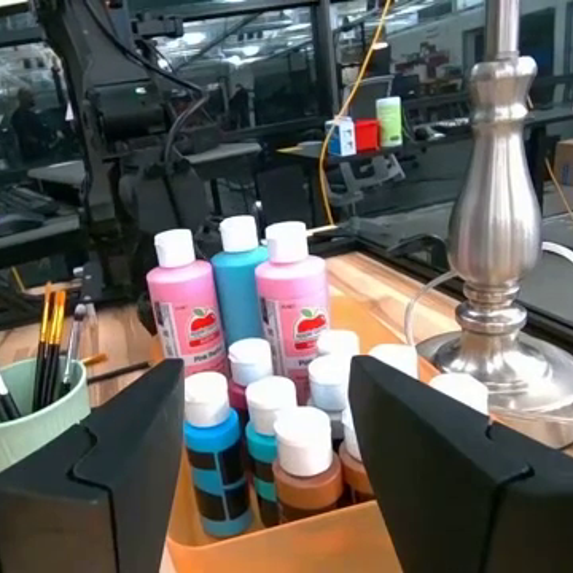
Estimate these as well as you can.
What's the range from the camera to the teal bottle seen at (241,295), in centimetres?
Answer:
38.3 cm
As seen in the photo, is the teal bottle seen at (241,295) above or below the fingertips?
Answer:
above
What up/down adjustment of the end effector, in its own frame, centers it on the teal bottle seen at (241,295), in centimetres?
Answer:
8.4 cm down
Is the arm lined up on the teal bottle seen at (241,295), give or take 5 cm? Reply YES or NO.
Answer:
NO
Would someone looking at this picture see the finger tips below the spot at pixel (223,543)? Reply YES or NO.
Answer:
NO
